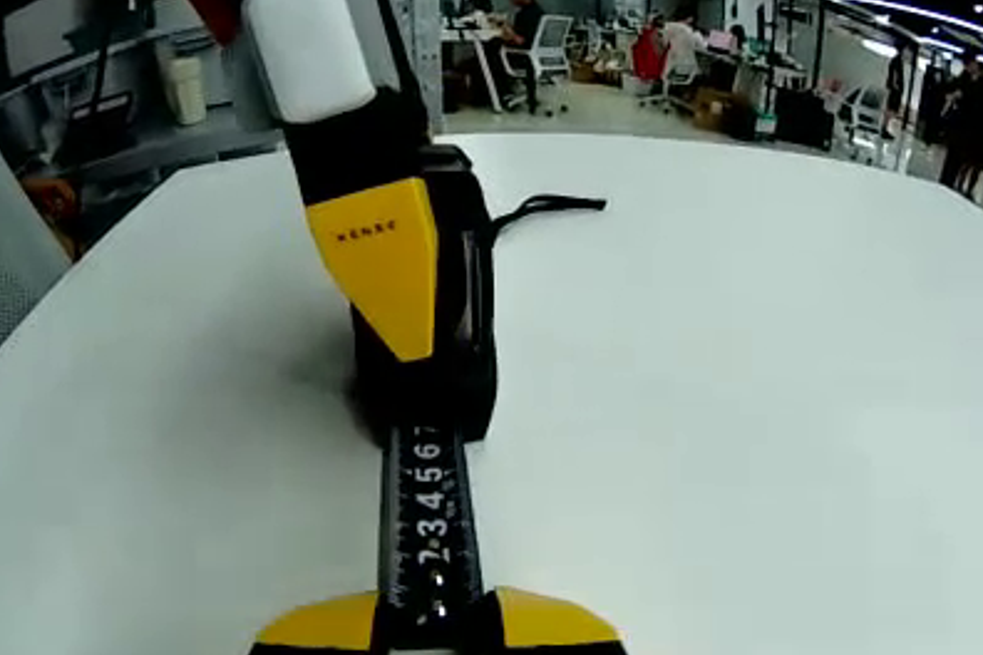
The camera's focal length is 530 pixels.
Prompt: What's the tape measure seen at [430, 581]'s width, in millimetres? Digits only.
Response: 23

